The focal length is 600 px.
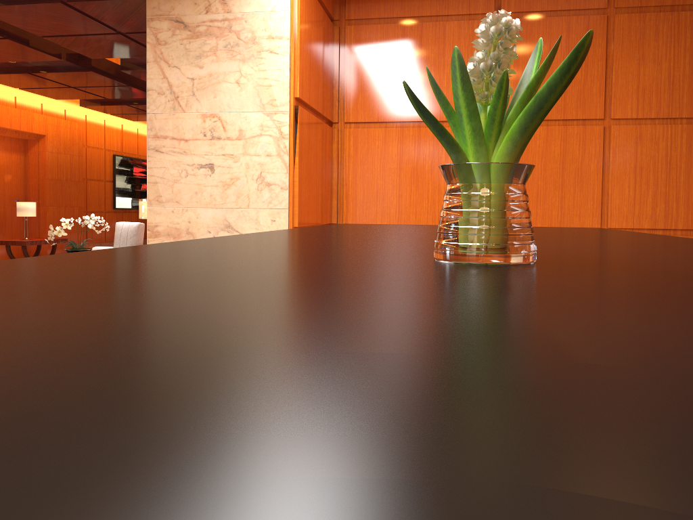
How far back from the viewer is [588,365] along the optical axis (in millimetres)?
205

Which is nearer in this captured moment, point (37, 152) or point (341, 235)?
point (341, 235)

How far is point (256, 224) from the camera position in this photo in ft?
12.2

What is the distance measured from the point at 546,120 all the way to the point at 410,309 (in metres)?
4.51

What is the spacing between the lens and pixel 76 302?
33 centimetres

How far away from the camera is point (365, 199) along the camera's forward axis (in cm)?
473

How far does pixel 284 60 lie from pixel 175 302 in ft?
11.5

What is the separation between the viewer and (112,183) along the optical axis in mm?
15873

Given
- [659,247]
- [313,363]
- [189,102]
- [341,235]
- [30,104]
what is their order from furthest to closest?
[30,104], [189,102], [341,235], [659,247], [313,363]

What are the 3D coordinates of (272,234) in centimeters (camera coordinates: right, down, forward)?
(-15, 0, 122)

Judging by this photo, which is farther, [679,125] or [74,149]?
[74,149]

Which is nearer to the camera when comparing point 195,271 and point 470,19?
point 195,271

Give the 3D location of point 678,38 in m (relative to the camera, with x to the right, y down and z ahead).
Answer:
(2.37, -1.41, 4.29)

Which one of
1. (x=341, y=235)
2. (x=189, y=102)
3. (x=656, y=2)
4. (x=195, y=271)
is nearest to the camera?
(x=195, y=271)

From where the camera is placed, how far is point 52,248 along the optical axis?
480 inches

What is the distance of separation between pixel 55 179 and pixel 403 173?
1115 cm

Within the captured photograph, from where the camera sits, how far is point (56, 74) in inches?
373

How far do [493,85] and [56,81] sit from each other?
1094 cm

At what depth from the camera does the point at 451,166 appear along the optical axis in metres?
0.61

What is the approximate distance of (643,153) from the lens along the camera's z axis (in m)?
4.36

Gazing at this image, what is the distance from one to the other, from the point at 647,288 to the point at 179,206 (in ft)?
11.9

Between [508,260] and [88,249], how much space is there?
26.0 ft

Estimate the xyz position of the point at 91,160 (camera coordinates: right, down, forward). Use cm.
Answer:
(-634, -187, 1493)
